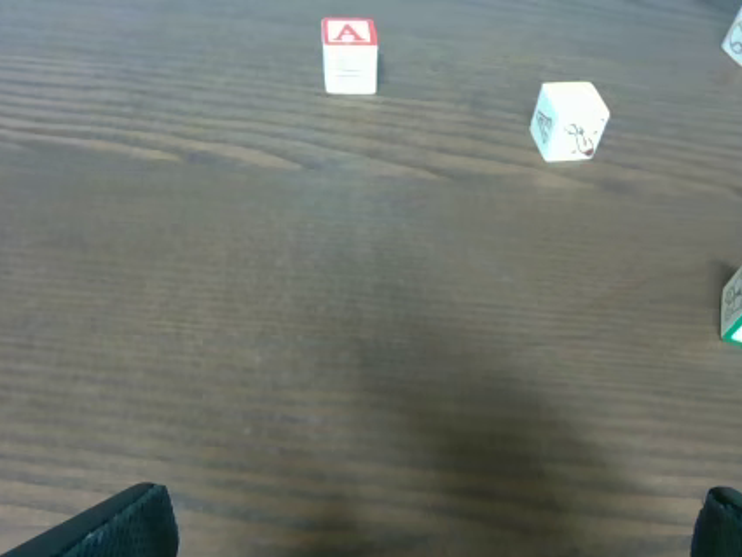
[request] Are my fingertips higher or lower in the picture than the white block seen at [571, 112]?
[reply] The fingertips are lower in the picture.
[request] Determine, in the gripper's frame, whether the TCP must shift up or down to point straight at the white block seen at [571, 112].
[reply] Go up.
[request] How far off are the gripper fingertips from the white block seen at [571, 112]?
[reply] Close to 25.6 centimeters.
